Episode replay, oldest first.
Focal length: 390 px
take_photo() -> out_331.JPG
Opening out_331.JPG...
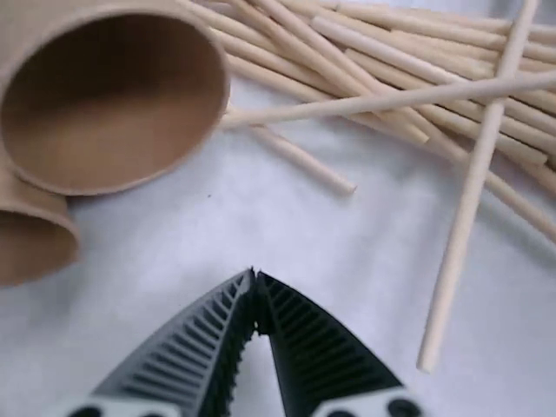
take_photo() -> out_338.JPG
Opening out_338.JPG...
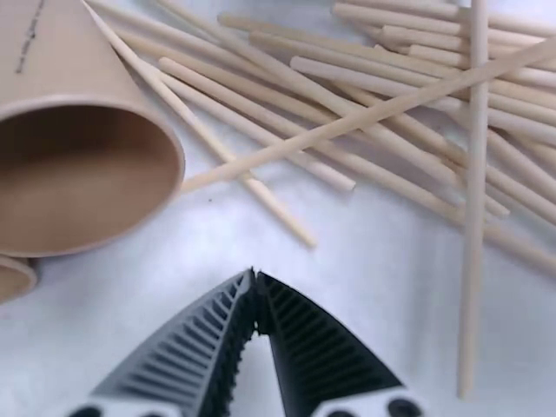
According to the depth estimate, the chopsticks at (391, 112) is 148 mm from the camera.
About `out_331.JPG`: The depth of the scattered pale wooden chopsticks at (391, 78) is 151 mm.
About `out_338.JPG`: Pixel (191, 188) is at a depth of 162 mm.
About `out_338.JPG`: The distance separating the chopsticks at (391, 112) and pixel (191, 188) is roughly 84 mm.
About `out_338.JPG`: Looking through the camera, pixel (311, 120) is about 154 mm away.
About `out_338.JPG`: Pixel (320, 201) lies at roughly 150 mm from the camera.
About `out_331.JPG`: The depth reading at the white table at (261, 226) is 152 mm.
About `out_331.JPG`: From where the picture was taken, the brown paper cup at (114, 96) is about 156 mm away.
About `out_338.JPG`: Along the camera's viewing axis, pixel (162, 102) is 174 mm out.
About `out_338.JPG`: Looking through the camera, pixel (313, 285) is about 145 mm away.
